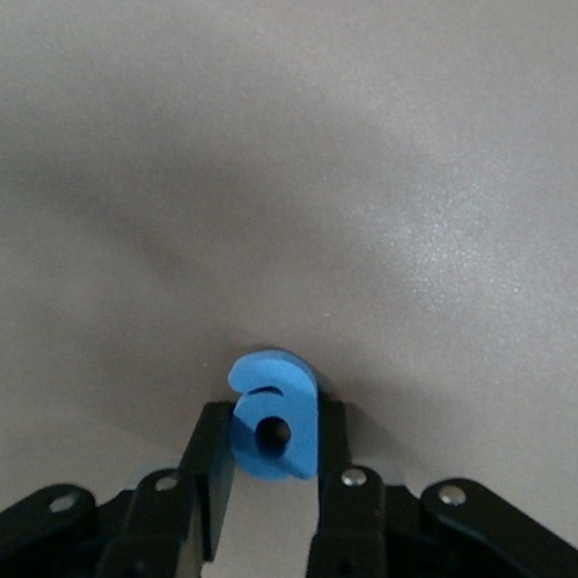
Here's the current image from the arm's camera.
What would you say the width of the blue letter at pixel column 274, row 385 is?
A: 8.3cm
B: 4.3cm
C: 2.2cm
C
Estimate the actual length of the blue letter at pixel column 274, row 385.
A: 1.6cm
B: 3.4cm
B
